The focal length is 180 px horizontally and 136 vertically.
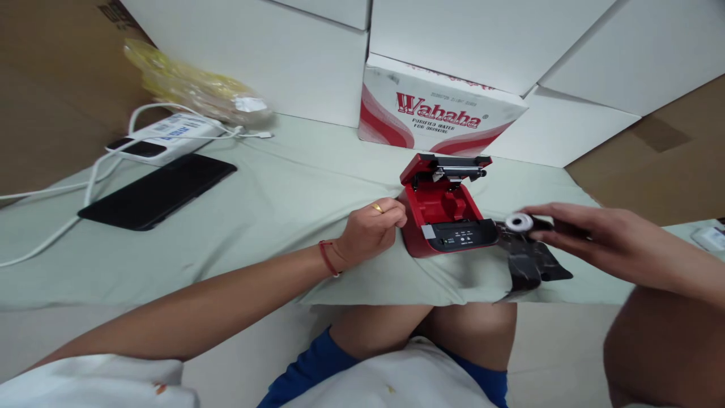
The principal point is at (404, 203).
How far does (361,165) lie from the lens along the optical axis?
15.06 inches

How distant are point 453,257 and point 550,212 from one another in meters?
0.195

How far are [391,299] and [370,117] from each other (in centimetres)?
45.3

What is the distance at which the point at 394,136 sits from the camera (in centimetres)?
43.8

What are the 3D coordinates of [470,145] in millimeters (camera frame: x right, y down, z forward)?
(177, -207, 477)

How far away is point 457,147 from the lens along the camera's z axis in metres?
0.484

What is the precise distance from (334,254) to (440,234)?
14.5cm

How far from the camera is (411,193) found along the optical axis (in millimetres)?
282

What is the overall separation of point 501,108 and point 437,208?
1.003ft

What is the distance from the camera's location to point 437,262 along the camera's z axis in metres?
0.318

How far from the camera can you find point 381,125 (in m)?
0.407

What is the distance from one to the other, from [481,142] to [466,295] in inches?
18.10

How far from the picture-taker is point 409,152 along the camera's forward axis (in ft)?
1.534

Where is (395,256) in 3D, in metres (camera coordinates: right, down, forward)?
(-0.015, 0.112, 0.294)

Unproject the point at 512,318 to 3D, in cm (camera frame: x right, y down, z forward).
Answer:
(22.7, 31.7, 37.5)

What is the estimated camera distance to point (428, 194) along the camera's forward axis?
357mm

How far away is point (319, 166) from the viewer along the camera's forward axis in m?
0.353
